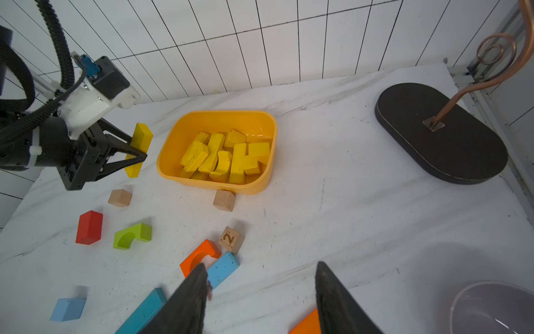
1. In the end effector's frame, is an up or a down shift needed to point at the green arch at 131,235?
down
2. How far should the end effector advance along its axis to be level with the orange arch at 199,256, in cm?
16.5
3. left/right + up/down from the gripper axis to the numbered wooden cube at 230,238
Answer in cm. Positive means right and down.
(-5.2, 15.7)
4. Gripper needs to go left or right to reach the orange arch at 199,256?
left
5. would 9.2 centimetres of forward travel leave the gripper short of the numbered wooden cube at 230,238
yes
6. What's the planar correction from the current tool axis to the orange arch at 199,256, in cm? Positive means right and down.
(-10.7, 19.1)
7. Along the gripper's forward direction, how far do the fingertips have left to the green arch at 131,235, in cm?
21.8
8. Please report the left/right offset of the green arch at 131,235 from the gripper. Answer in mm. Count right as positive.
-263
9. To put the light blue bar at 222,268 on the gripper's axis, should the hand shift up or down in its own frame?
down
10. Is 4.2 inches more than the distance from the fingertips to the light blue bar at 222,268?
no
